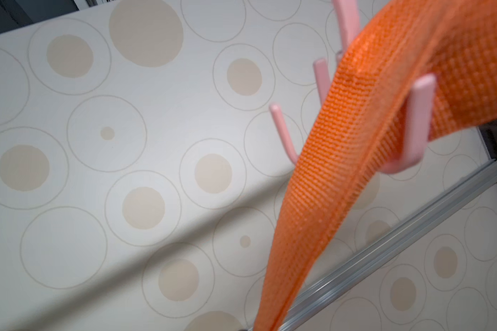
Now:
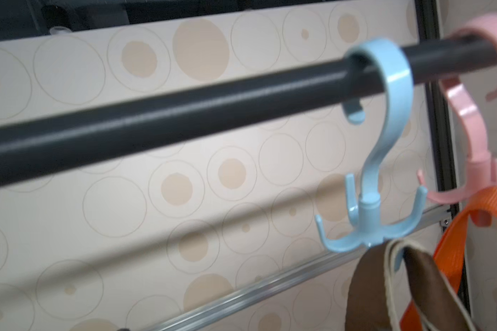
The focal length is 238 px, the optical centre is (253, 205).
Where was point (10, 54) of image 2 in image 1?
out of view
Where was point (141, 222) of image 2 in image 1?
[103, 260]
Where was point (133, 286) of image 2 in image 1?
out of view
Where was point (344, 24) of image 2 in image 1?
out of view
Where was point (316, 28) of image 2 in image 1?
out of view
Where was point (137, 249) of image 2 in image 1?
[103, 298]
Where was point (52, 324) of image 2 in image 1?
out of view
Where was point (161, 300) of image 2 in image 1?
out of view
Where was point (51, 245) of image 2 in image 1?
out of view
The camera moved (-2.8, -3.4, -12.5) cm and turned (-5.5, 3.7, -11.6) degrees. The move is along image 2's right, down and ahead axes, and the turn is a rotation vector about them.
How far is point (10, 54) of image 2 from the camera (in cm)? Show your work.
Match in image 1: out of view, so can't triangulate
Estimated depth ≈ 37.1 cm
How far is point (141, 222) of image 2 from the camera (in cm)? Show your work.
Match in image 1: (103, 260)
Lens distortion: small
Without the rotation = (103, 260) rotated by (5.5, -3.7, 11.6) degrees = (76, 205)
Shift in x = 76 − 141 = -65 px
Pixels from centre = 76 − 253 = -177 px
Depth = (focal length × move right − pixels from centre × move ahead) ÷ shift = (238 × (-2.8) − (-177) × (-12.5)) ÷ (-65) = (-666.4 − 2212.5) ÷ (-65) = -2878.9 ÷ (-65) = 44.3 cm
